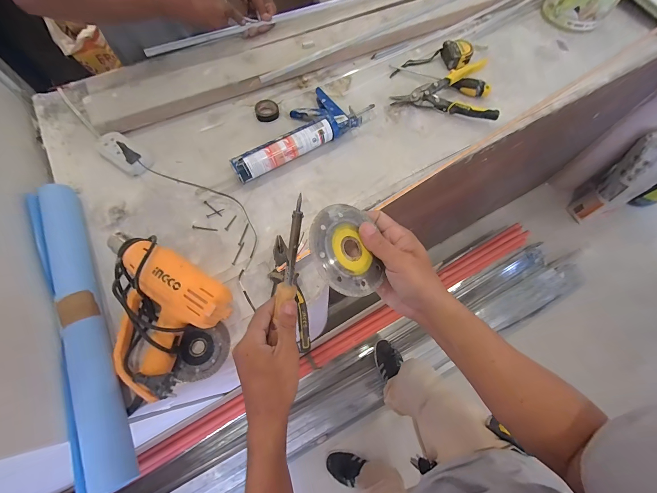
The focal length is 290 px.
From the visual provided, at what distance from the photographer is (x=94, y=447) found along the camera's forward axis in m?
0.374

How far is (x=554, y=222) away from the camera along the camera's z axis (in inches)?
70.12

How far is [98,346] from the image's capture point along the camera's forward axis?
0.436 m

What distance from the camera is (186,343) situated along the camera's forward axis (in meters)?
0.464

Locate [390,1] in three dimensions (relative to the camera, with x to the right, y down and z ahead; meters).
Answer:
(0.168, -0.661, 0.771)

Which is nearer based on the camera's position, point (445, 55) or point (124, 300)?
point (124, 300)

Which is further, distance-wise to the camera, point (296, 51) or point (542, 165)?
point (542, 165)

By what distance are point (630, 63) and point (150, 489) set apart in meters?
1.936

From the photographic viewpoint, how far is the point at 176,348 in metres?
0.455

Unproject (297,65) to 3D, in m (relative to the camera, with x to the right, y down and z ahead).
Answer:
(-0.069, -0.407, 0.640)

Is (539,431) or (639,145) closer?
(539,431)

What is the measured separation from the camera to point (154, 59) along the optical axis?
0.645 m

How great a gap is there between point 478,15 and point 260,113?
683 mm

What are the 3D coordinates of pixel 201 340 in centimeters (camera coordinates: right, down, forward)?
(-21.1, 15.6, 47.3)

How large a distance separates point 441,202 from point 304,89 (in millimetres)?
498

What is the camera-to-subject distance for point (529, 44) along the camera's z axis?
771mm

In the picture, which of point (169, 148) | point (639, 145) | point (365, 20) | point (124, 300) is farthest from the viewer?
point (639, 145)

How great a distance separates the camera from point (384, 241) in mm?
302

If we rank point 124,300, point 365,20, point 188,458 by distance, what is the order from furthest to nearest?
point 188,458 > point 365,20 > point 124,300

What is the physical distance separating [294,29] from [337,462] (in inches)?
55.17

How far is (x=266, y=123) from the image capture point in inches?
25.68

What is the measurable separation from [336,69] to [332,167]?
297mm

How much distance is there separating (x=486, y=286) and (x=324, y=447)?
39.91 inches
